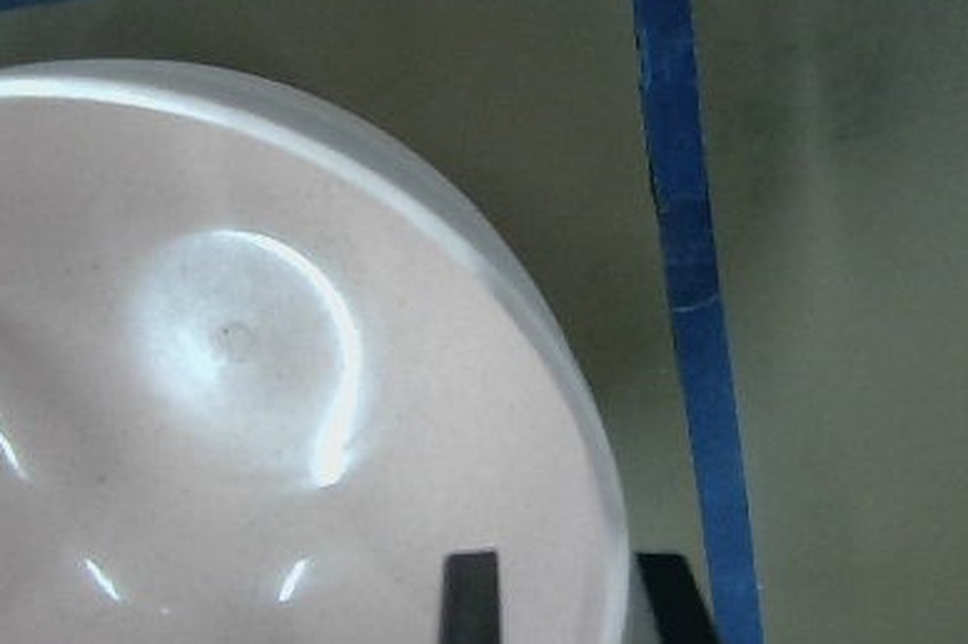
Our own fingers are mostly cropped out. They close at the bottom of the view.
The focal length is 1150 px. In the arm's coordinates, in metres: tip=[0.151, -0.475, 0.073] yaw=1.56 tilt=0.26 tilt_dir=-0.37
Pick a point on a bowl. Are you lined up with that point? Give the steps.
Bowl: pixel (53, 435)
Where the gripper would land: (570, 534)
Offset right in the image ≈ -0.096 m
Offset up in the image ≈ -0.001 m
Image right, in the arm's axes = (cos(yaw), sin(yaw)) = (cos(1.56), sin(1.56)) = (0.011, 1.000)
Image up, in the arm's axes = (-sin(yaw), cos(yaw)) = (-1.000, 0.011)
Move = offset right × image right + offset up × image up = -0.096 × (0.011, 1.000) + (-0.001) × (-1.000, 0.011) = (0.000, -0.096) m
New position = tip + move = (0.151, -0.475) + (0.000, -0.096) = (0.151, -0.571) m
Length of the move = √(0.000² + (-0.096)²) = 0.096 m
Lined up (within 0.02 m)? 0.096 ≥ 0.02, so no
